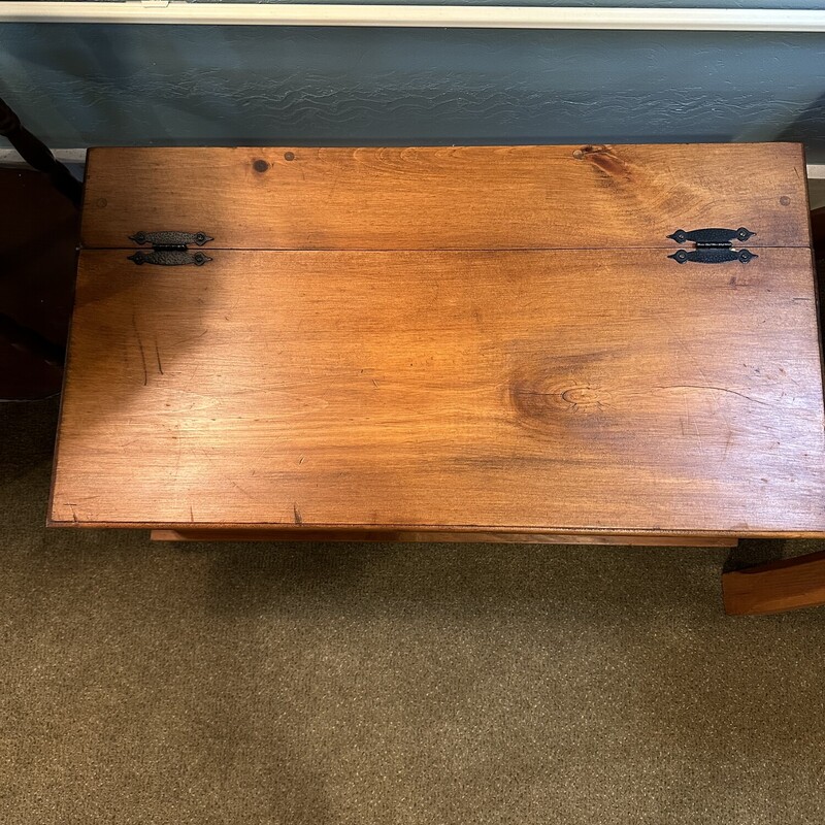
**Question:** How big is the black metal hinge at pixel [712, 245] along its longest side?
A. 3.5 inches
B. 1.3 inches
C. 2.1 inches
D. 0.8 inches
**Answer:** A

**Question:** Give me the depth of the black metal hinge at pixel [712, 245].
A. 33.8 inches
B. 55.9 inches
**Answer:** A

